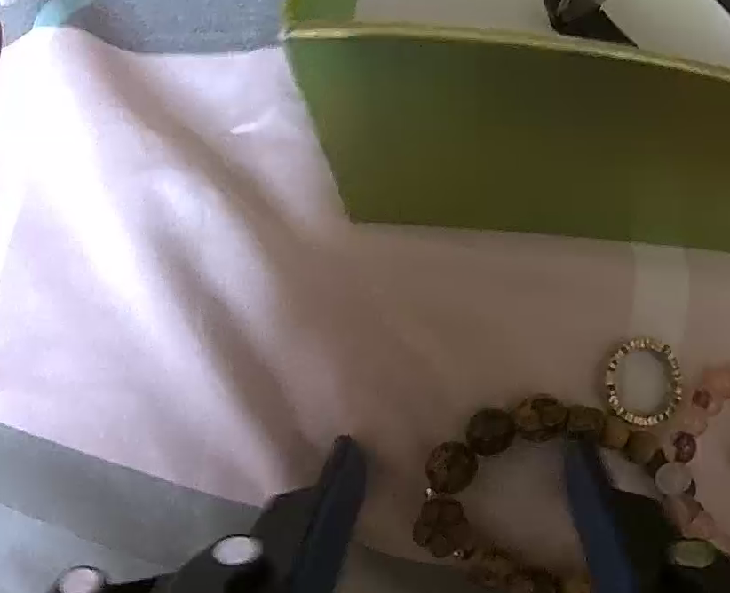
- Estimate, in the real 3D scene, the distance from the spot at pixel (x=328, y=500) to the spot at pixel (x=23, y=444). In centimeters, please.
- They're about 10.3 centimeters apart.
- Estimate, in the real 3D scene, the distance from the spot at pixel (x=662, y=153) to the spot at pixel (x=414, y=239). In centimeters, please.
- They're about 6.5 centimeters apart.
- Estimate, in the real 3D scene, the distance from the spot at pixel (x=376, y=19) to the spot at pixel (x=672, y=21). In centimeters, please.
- They're about 9.7 centimeters apart.
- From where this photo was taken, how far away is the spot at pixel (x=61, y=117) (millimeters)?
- The depth is 151 millimeters.
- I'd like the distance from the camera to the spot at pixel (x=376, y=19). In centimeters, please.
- The camera is 15.1 centimeters from the spot at pixel (x=376, y=19).
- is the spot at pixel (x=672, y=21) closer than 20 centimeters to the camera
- Yes.
